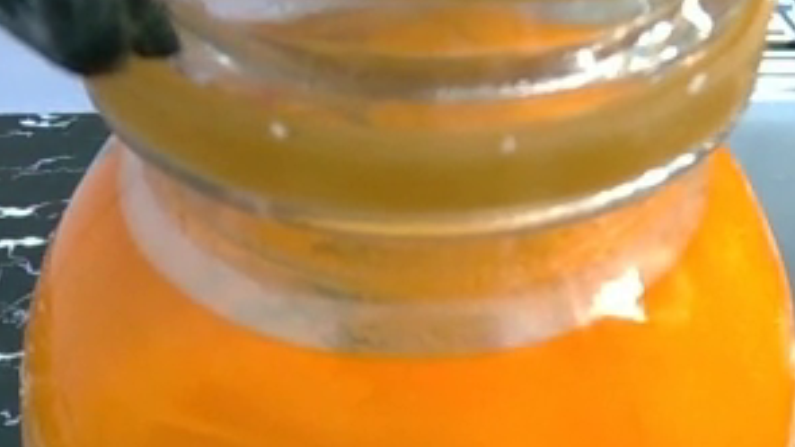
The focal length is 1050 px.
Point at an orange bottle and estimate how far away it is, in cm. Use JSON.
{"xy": [413, 378], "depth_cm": 6.6}
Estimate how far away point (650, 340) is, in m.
0.071
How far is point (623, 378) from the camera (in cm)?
7.0
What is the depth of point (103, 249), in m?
0.074
